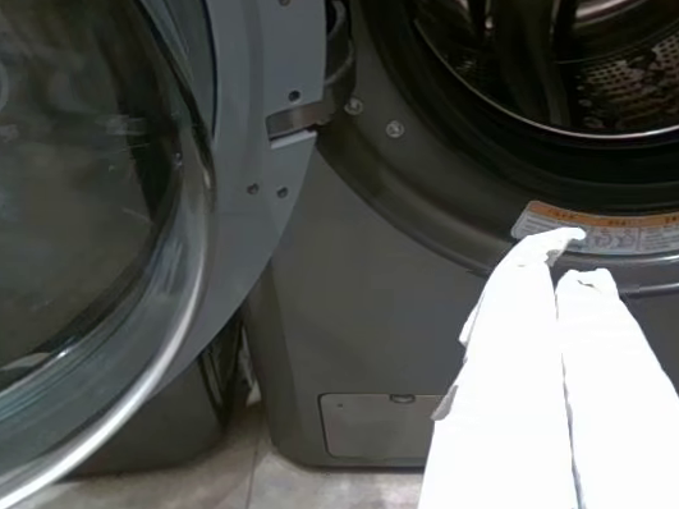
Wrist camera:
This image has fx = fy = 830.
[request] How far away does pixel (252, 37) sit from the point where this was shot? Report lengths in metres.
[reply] 0.493
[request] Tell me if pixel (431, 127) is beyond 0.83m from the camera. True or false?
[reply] False
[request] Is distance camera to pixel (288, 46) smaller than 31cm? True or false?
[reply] False
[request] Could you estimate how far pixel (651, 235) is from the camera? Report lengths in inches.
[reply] 27.0
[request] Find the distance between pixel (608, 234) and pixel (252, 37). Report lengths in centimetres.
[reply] 35.2
